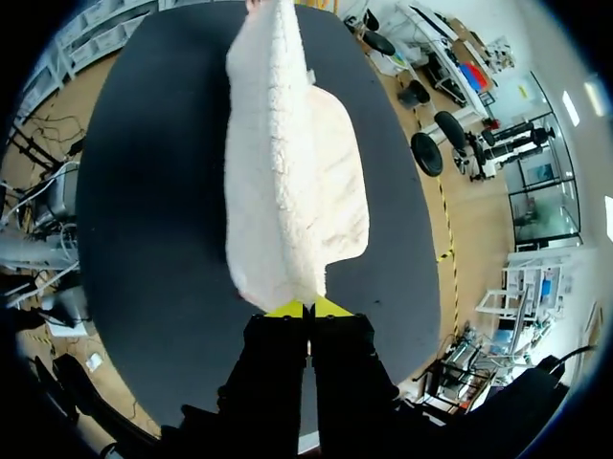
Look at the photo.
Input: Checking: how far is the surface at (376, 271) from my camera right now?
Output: 330 millimetres
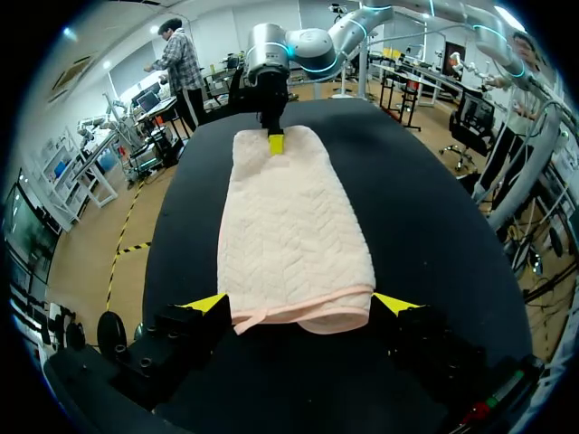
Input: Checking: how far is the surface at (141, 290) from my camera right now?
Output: 970 millimetres
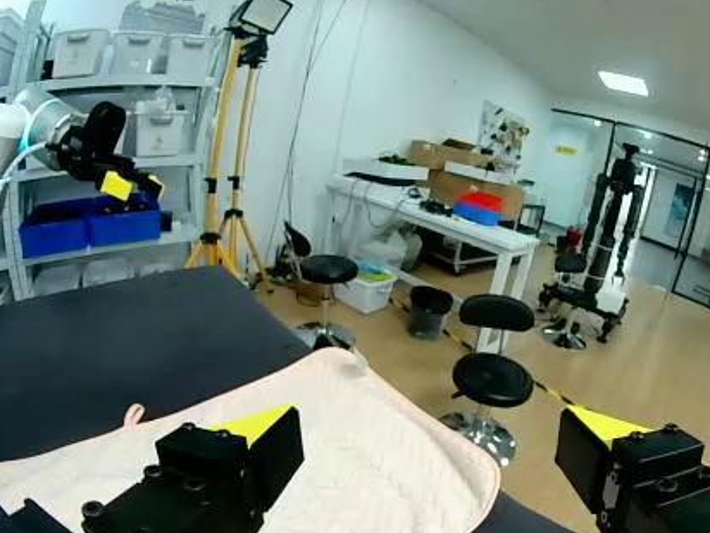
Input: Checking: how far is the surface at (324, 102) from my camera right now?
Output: 2484 millimetres
